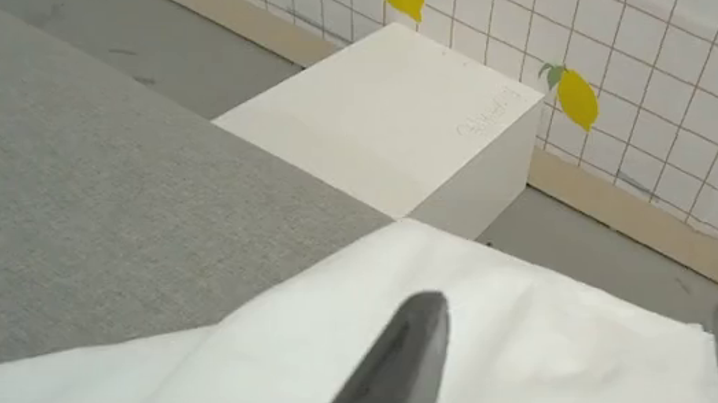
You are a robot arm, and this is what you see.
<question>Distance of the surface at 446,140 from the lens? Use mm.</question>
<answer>716 millimeters.</answer>
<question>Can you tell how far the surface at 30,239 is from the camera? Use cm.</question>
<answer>29.7 centimeters.</answer>
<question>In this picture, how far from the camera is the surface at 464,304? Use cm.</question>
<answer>23.0 centimeters.</answer>
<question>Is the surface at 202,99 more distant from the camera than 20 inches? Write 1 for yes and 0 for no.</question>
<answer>1</answer>
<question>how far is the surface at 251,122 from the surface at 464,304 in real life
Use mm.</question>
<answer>533 millimeters.</answer>
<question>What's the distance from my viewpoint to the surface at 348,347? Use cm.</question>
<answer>22.9 centimeters.</answer>
